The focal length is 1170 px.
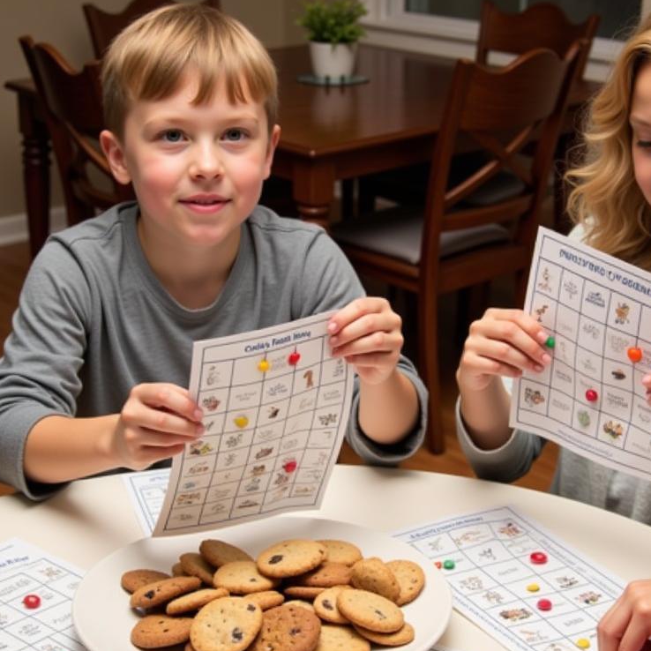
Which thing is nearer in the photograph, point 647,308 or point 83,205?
point 647,308

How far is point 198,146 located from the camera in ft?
4.96

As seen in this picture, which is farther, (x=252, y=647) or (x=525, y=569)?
(x=525, y=569)

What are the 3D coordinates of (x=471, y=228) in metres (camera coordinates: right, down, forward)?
(0.39, -0.26, 3.15)

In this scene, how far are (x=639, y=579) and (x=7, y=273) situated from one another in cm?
362

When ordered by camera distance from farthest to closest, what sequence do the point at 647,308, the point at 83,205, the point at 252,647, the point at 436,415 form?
1. the point at 83,205
2. the point at 436,415
3. the point at 647,308
4. the point at 252,647

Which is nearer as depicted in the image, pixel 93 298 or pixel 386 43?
pixel 93 298

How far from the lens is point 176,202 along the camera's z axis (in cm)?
152

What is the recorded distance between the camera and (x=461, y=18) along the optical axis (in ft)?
15.9

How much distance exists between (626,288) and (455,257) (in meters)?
2.00

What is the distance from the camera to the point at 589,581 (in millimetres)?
1206

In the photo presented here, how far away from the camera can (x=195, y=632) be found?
3.27ft

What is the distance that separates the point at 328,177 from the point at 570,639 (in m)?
1.95

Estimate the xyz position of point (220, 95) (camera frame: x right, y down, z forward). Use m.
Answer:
(-0.13, -0.29, 1.51)

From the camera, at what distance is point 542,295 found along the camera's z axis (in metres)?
1.29

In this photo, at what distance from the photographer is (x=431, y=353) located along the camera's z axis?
3.09m

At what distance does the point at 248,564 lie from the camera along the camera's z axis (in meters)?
1.12

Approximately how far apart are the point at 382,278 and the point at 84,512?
76.1 inches

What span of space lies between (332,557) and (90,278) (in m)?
0.62

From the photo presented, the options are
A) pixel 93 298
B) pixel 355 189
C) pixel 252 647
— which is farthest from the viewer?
pixel 355 189

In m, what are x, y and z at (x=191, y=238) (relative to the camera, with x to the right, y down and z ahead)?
(-0.17, -0.11, 1.53)

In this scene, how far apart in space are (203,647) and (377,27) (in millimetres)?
4295

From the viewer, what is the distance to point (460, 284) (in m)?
3.18
